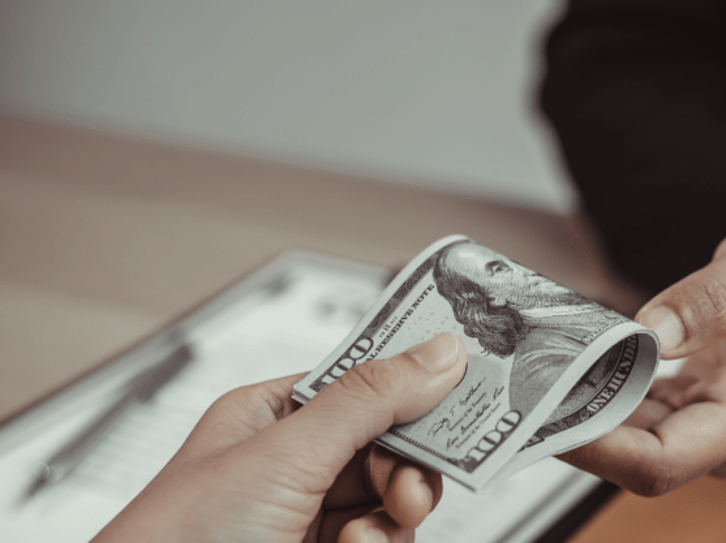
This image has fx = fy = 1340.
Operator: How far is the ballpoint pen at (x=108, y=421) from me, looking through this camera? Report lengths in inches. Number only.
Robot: 22.5
